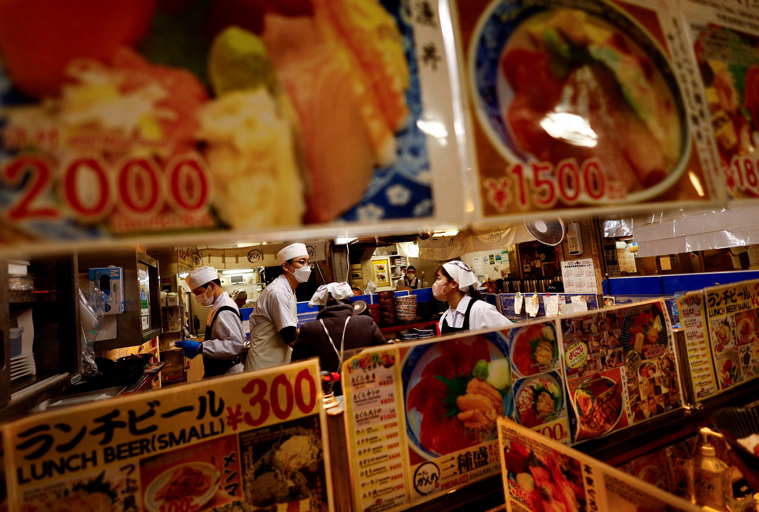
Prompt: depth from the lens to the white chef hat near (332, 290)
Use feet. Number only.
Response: 8.2

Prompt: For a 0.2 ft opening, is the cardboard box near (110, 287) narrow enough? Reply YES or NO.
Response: NO

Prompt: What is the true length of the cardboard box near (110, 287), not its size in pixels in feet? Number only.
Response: 0.8

